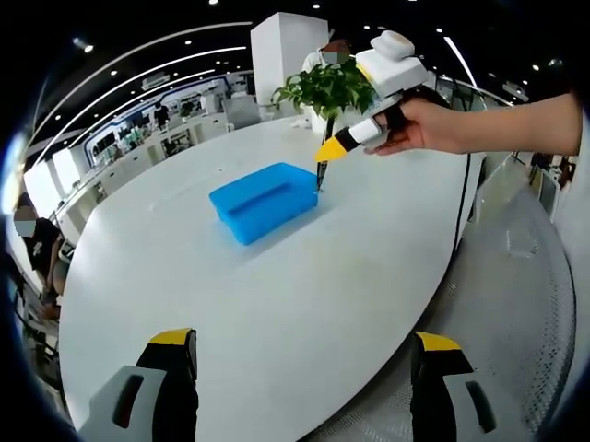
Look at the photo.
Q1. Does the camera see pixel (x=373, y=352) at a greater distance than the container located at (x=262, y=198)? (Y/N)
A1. N.

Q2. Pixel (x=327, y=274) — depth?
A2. Roughly 24.6 centimetres from the viewpoint.

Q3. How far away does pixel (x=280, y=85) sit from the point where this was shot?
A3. It's roughly 220.4 centimetres from the lens.

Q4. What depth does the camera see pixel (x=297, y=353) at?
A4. Depth: 17.6 centimetres.

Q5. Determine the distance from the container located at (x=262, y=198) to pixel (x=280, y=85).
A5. Looks like 285.5 centimetres.

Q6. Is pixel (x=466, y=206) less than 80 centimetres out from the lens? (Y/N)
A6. Y.

